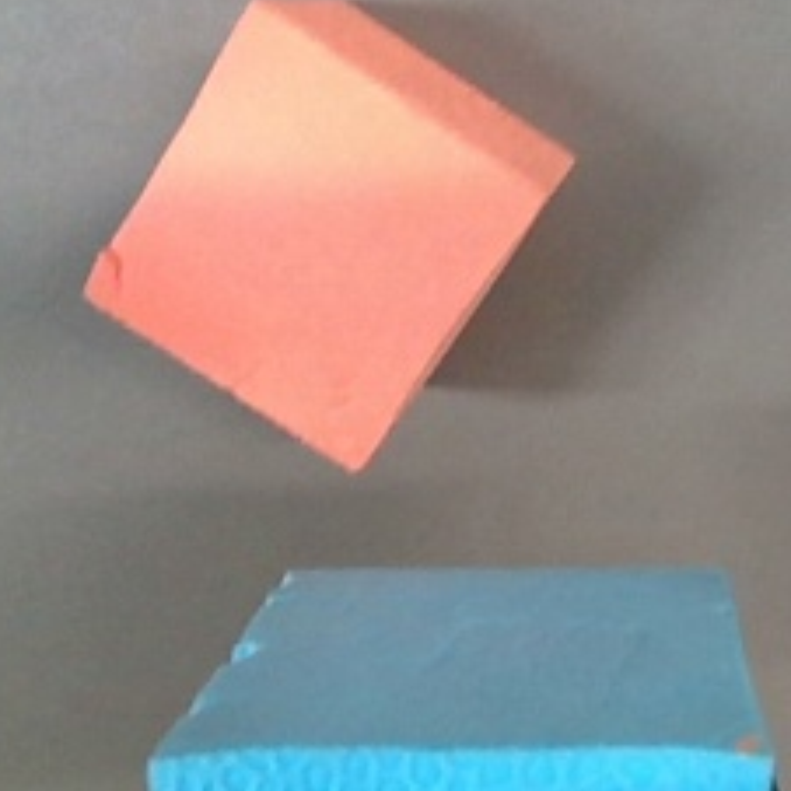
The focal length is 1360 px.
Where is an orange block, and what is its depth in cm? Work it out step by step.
Position in the image: (337, 201)
Endpoints: (184, 129), (466, 317)
Size in pixels = sqrt((466 - 184)**2 + (317 - 129)**2) = 339 px
Physical size ~ 5.7 cm
Depth = focal length * physical size / size in pixels = 1360 * 5.7 / 339 = 22.9 cm
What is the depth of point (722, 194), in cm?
28.2
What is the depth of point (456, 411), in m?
0.298
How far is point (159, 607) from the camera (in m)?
0.316
